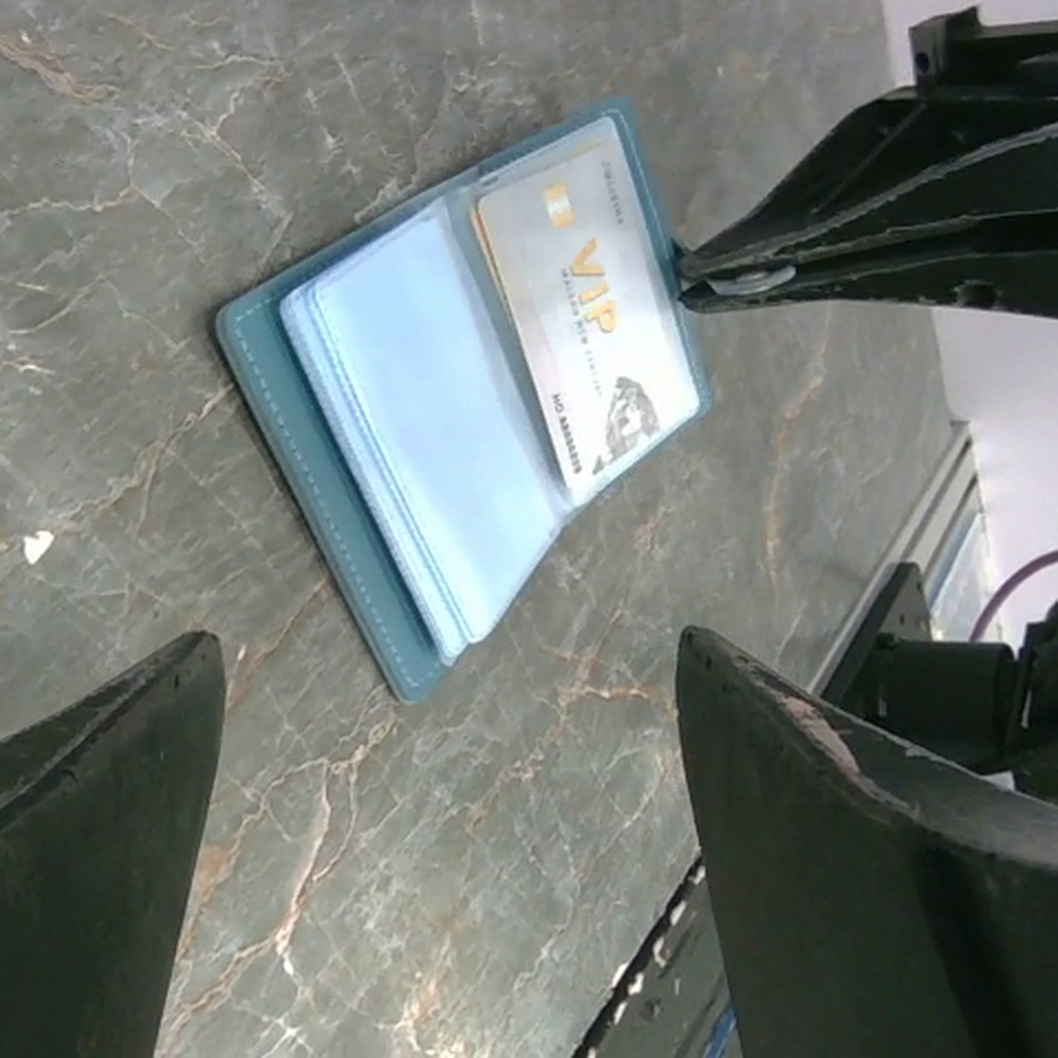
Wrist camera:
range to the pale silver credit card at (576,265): 268 millimeters
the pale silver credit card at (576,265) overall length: 90 millimeters
